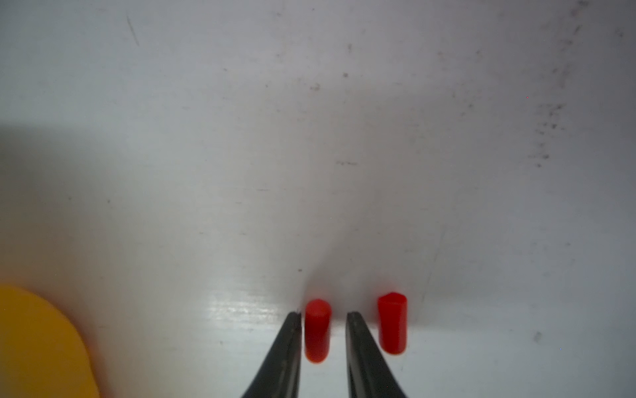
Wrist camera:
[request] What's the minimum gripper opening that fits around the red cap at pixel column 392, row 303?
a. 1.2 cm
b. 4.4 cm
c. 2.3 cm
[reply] a
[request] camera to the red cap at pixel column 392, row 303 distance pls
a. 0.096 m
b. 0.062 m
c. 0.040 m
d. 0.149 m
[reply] a
